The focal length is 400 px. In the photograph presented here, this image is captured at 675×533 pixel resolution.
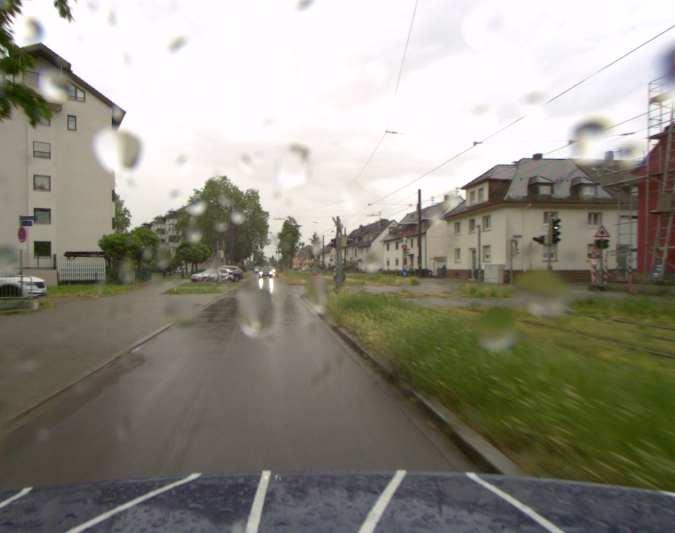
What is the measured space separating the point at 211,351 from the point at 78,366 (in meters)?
2.43

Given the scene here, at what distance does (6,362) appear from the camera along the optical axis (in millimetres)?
6140

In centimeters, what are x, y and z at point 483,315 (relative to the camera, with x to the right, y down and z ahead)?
(463, 167, 1444)

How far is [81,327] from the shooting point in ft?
32.8

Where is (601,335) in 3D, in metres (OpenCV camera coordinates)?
(6.11, 1.66, 10.86)

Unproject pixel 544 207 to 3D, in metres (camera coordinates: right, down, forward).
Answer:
(16.59, -4.87, 37.07)

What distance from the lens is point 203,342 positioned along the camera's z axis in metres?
8.64

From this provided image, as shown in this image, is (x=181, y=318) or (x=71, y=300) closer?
(x=181, y=318)

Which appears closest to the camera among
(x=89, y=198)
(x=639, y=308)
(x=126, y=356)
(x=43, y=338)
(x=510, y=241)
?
(x=126, y=356)

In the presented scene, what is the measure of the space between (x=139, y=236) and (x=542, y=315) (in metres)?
31.2

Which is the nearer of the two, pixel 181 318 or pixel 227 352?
pixel 227 352

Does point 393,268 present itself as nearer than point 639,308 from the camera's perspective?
No

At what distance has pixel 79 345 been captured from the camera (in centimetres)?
774

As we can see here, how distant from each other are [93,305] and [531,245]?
33.8 meters

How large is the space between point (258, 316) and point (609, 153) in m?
43.9

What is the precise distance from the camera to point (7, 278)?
13.5 metres

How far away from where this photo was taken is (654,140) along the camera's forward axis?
2519 cm

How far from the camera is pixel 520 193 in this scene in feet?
122

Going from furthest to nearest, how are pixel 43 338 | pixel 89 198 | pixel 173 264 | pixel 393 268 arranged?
1. pixel 393 268
2. pixel 173 264
3. pixel 89 198
4. pixel 43 338

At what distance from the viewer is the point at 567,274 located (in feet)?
124

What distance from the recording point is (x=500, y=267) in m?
36.4

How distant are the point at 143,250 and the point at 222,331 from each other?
1110 inches

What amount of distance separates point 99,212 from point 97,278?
25.2 ft
